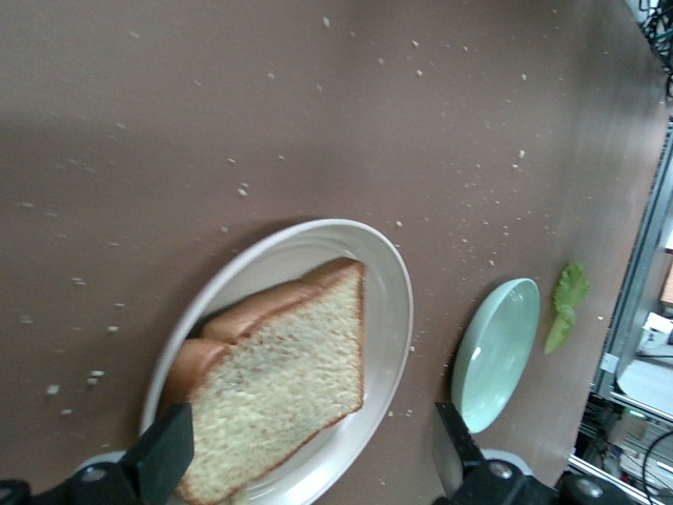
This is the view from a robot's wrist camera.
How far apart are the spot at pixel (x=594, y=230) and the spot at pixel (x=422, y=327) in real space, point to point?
59.1 cm.
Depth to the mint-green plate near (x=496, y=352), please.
53.3 cm.
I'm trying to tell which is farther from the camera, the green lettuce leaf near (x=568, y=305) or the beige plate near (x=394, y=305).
The green lettuce leaf.
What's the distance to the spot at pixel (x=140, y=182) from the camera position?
17.2 cm.
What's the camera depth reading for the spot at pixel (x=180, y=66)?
17.1 cm.
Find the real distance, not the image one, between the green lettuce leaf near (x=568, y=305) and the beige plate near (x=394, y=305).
55.7 cm.
